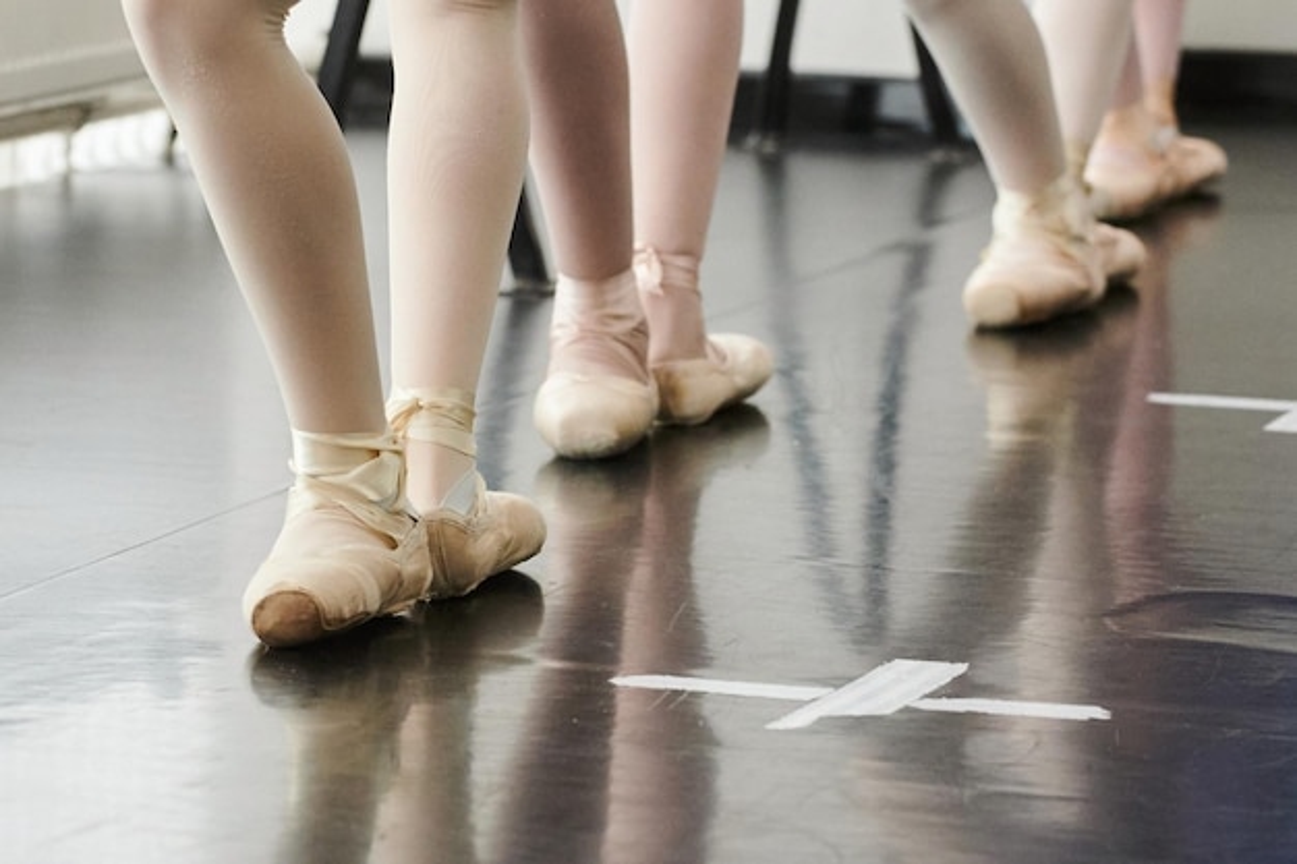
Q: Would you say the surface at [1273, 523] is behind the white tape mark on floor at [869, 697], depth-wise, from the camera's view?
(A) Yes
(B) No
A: A
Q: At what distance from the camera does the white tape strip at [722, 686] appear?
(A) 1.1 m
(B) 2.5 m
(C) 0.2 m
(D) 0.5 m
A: B
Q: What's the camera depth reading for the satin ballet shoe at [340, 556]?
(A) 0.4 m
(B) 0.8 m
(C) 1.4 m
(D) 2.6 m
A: D
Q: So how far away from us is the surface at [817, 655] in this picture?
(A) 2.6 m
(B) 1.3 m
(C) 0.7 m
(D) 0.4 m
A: A
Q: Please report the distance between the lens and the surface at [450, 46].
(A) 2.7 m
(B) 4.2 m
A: A
